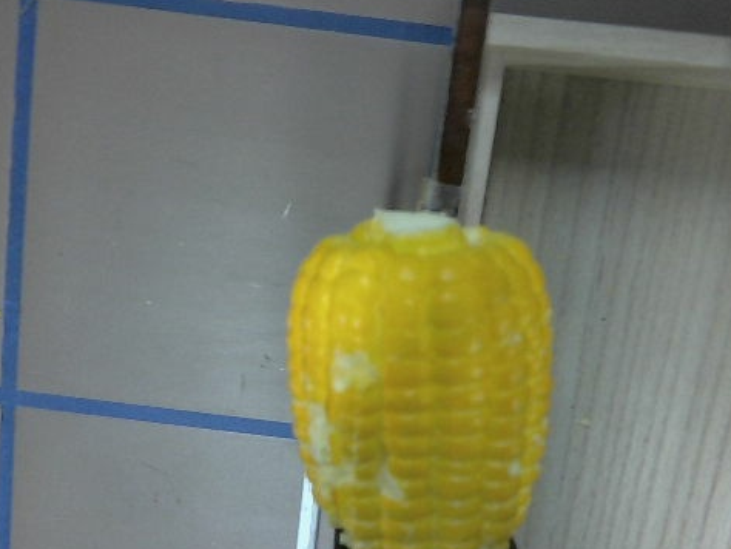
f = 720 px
* **camera-to-tray at (x=653, y=346) distance:** 32.2 centimetres
* **depth at the spot at pixel (x=202, y=90):** 41.2 centimetres
* **which nearer the spot at pixel (x=448, y=497) vs the spot at pixel (x=597, y=212):** The spot at pixel (x=448, y=497)
* **the corn at (x=421, y=421) distance to camera:** 11.8 centimetres
* **range to the spot at pixel (x=585, y=258):** 32.4 centimetres
* **range the spot at pixel (x=585, y=258) to the tray at (x=653, y=346):** 5.0 centimetres
